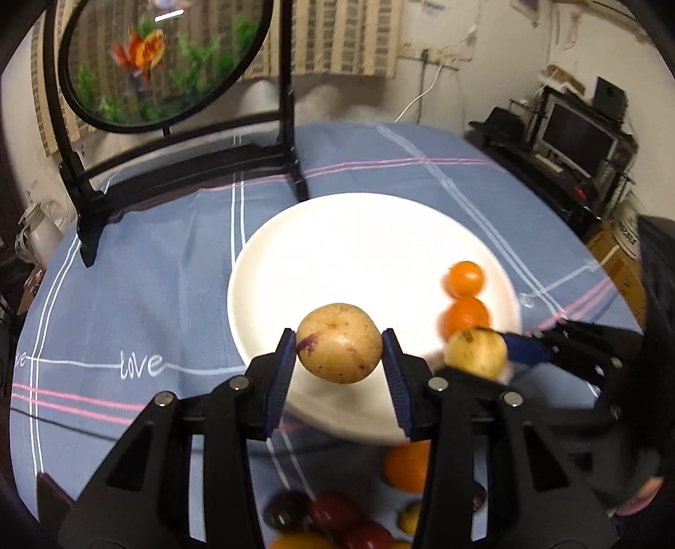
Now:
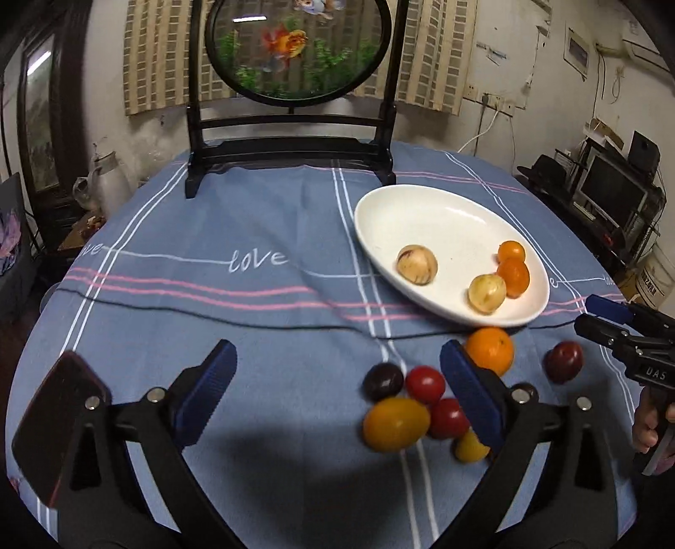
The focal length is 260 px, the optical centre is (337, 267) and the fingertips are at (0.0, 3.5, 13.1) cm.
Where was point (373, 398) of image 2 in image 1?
[276, 527]
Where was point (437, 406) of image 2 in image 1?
[351, 536]
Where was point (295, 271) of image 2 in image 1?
[174, 373]
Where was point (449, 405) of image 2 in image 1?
[366, 534]
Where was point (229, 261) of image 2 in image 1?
[119, 364]
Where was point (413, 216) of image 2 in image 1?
[324, 246]
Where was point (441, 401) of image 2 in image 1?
[357, 530]
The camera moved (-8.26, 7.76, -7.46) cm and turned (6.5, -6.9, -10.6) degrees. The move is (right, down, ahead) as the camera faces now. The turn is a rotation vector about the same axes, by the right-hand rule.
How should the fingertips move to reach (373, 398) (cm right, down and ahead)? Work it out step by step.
Match in image 1: (276, 527)
Lens distortion: too large to triangulate
Depth by eye ≈ 15.7 cm
Right of the camera ≈ 2.4 cm
Down from the camera ≈ 8.8 cm
From the fingertips = (right, down, depth) − fingertips = (2.4, 8.8, 15.7) − (0.0, 3.5, 13.1) = (2.4, 5.3, 2.6) cm
Would the fingertips close on that exact spot? no
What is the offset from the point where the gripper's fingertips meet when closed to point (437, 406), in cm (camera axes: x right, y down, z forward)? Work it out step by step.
Match in image 1: (351, 536)
Lens distortion: too large to triangulate
Depth by eye ≈ 14.4 cm
Right of the camera ≈ 6.6 cm
Down from the camera ≈ 9.1 cm
From the fingertips = (right, down, depth) − fingertips = (6.6, 9.1, 14.4) − (0.0, 3.5, 13.1) = (6.6, 5.6, 1.3) cm
Would the fingertips close on that exact spot? no
